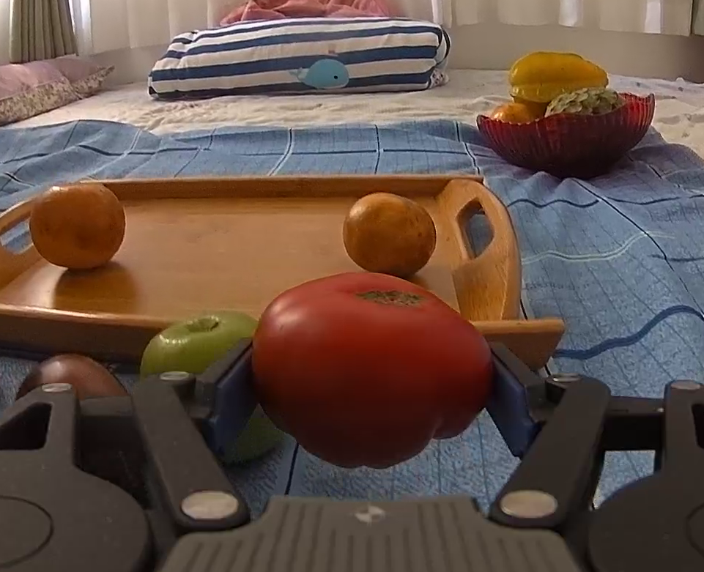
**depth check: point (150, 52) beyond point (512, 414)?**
yes

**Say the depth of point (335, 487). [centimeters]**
18.9 cm.

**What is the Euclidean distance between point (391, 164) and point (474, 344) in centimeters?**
Best guess: 47.3 cm.

